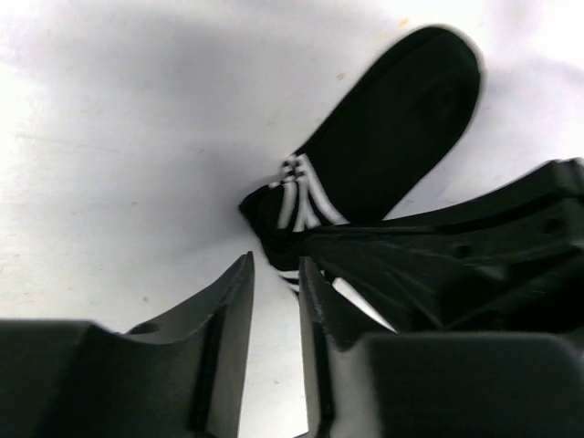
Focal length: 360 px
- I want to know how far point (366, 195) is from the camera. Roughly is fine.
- It's 21 cm away.
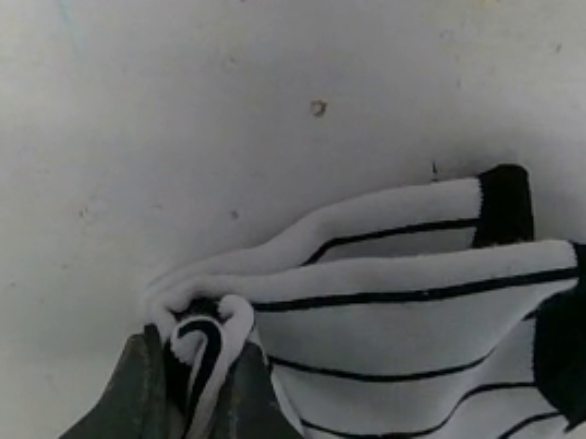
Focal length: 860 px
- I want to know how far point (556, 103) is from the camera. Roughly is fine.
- It's 15 cm away.
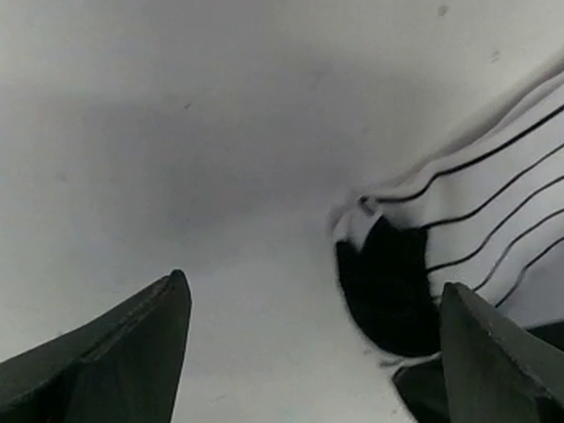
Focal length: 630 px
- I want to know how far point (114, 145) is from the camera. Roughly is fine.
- It's 16 cm away.
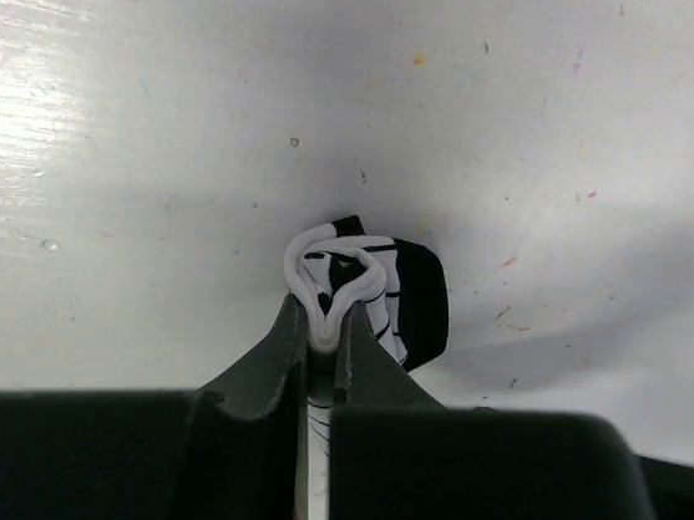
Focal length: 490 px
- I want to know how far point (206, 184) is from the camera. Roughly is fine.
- It's 14 cm away.
